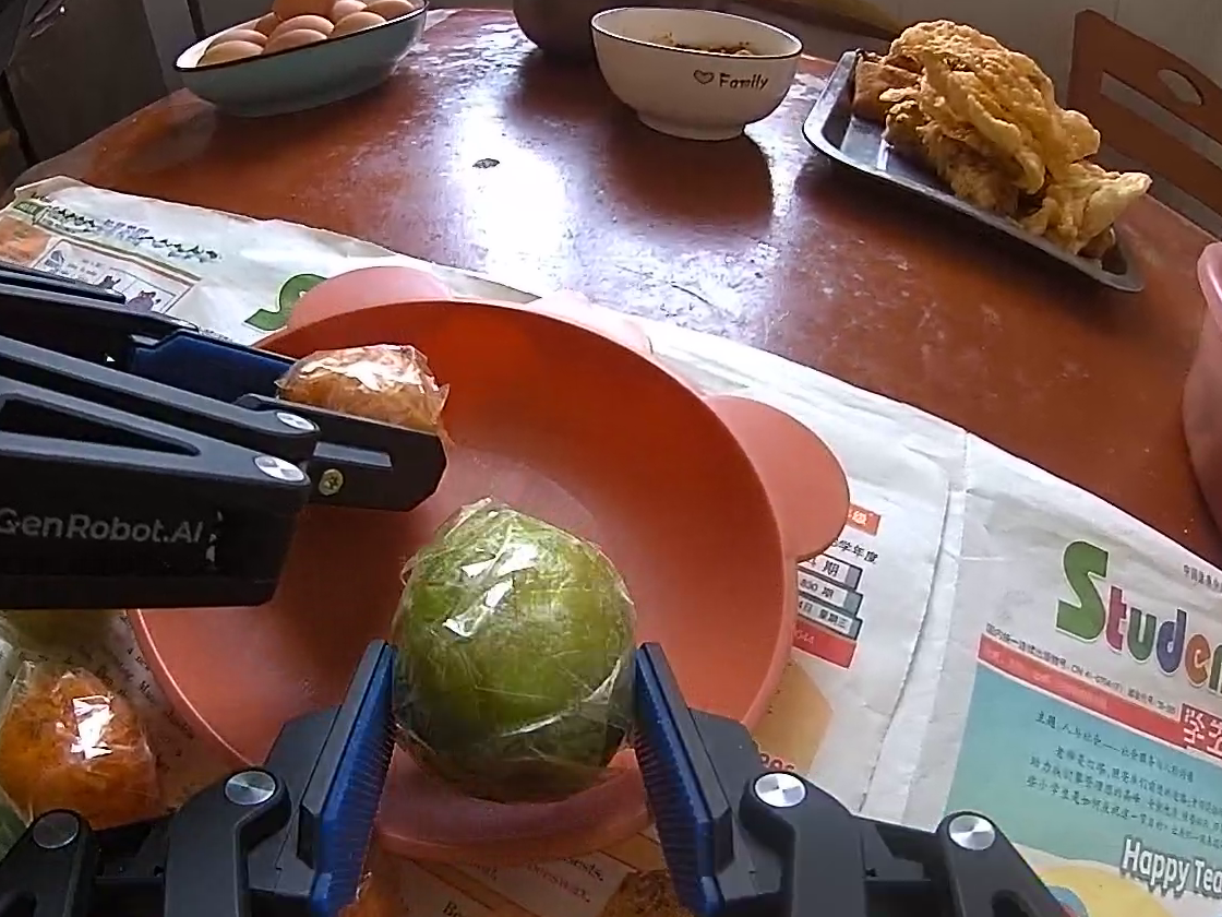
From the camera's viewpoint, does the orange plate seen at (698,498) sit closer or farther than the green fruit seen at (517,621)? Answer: farther
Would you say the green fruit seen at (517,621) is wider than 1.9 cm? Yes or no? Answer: yes
